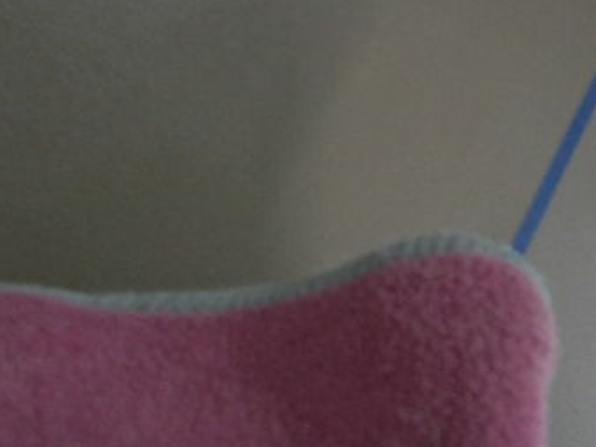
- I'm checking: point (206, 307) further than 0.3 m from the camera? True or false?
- False.
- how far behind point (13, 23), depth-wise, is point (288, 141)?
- 0.051 m.
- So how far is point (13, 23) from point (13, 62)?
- 0.008 m.
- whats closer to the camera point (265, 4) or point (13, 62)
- Point (13, 62).
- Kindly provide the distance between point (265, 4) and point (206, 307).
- 0.093 m.
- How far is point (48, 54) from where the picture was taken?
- 0.182 m.
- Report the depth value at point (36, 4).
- 0.178 m.
